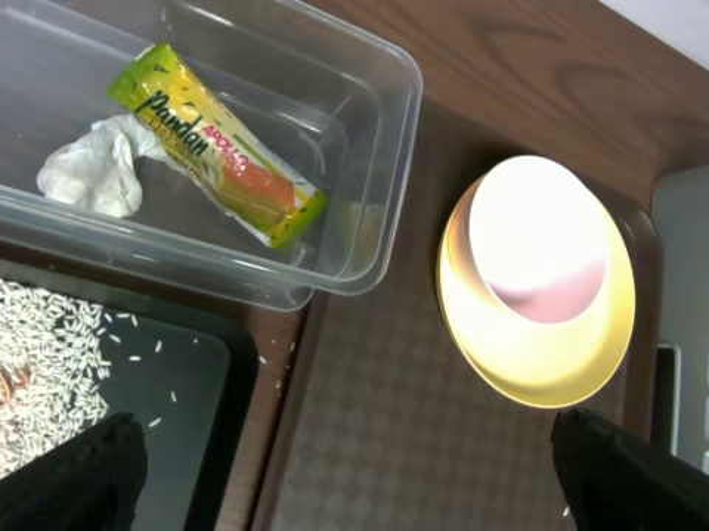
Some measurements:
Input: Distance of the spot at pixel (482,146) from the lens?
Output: Maybe 38.9 centimeters.
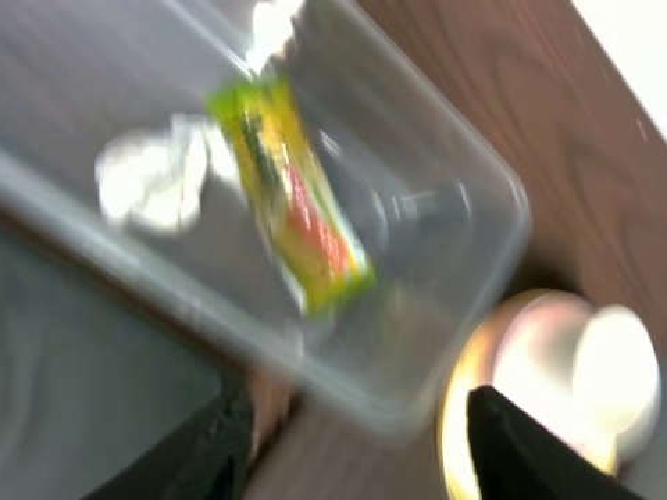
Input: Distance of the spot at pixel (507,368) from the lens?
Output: Maybe 27.9 centimeters.
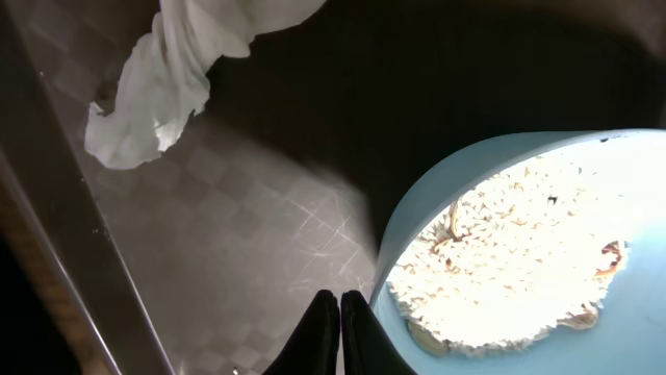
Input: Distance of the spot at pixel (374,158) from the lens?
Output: Maybe 12.5 centimeters.
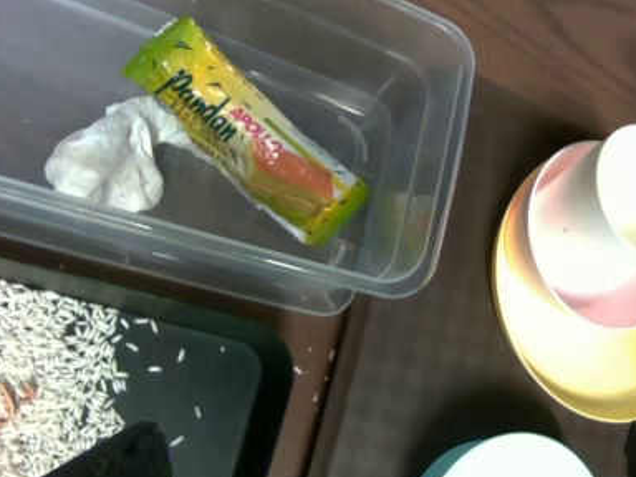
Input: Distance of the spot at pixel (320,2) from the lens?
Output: Maybe 25.7 centimeters.
